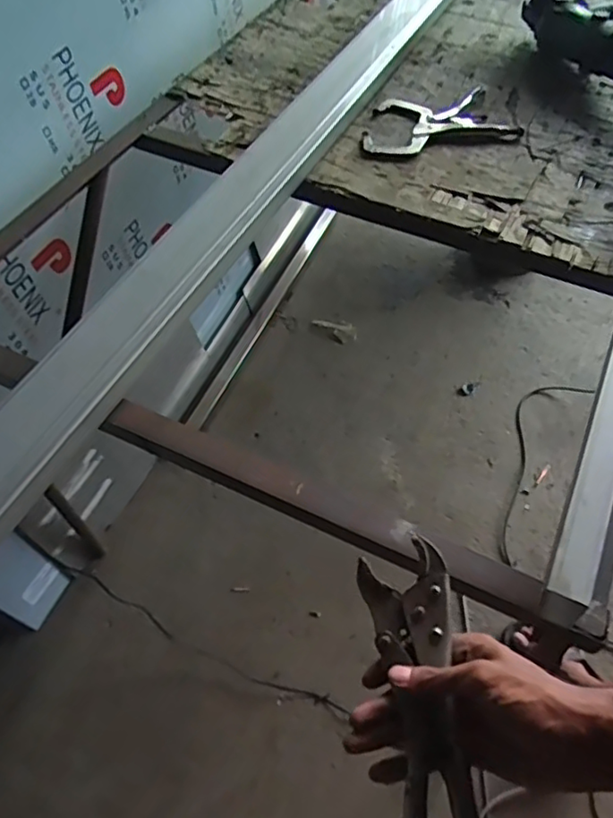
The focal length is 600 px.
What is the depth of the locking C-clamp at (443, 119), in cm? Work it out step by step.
Opposite edges: (361, 149), (522, 128)
True span ≈ 29.1 cm
Apparent span = √((522 − 361)² + (149 − 128)²) = 162 px
Depth = focal length × true span ÷ apparent span = 600 × 29.1 ÷ 162 = 107.8 cm
